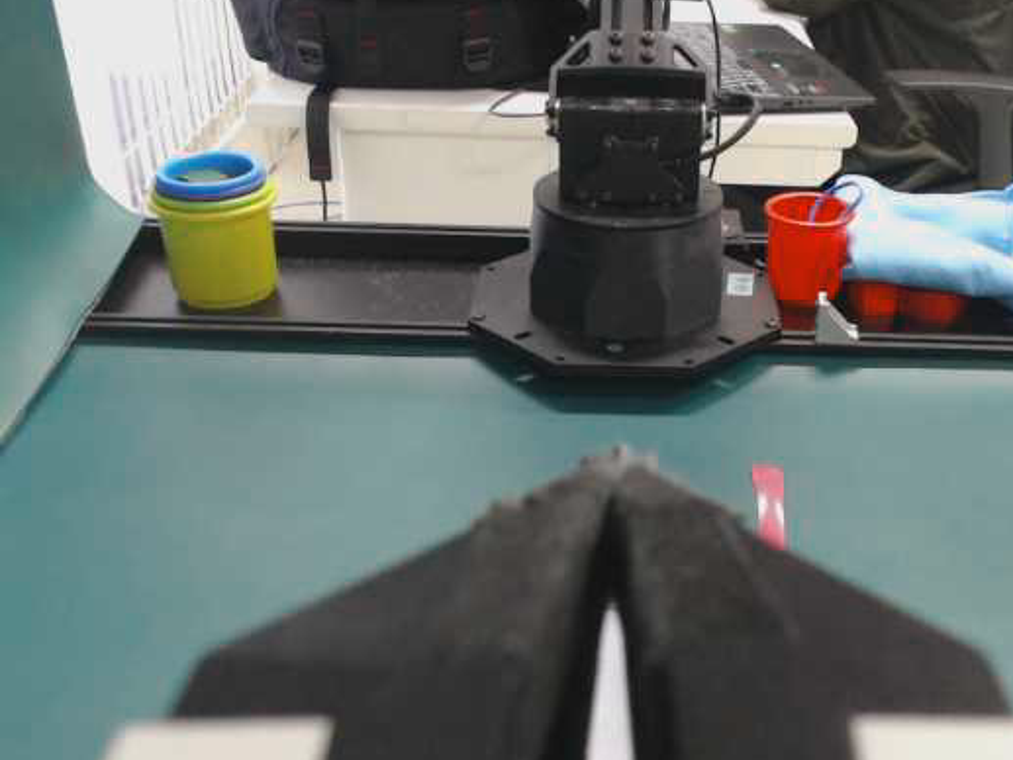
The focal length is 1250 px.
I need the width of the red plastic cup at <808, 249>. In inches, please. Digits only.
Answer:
2.1
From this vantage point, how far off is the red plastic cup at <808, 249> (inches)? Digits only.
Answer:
33.2
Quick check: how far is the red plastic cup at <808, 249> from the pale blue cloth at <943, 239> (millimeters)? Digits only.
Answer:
93
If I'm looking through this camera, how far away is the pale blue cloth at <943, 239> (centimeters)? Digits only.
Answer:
84.9
